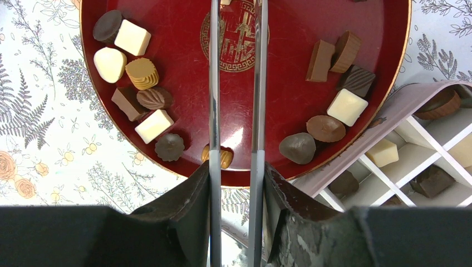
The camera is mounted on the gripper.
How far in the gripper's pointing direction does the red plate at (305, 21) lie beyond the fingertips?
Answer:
14.8 centimetres along the approach axis.
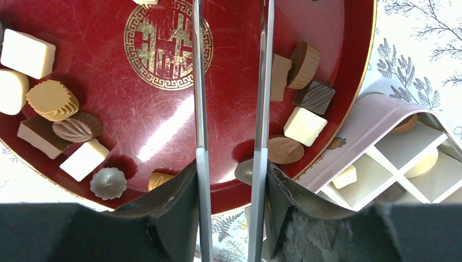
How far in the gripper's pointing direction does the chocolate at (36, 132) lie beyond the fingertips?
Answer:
3.8 centimetres along the approach axis.
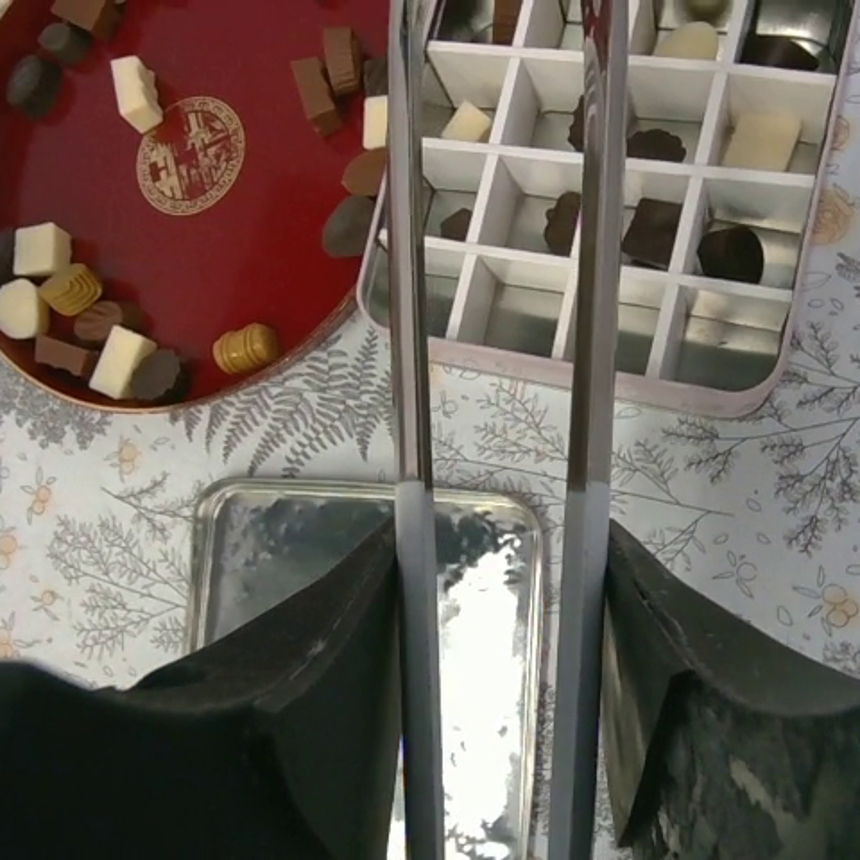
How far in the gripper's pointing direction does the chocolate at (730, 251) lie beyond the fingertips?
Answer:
18.0 centimetres along the approach axis.
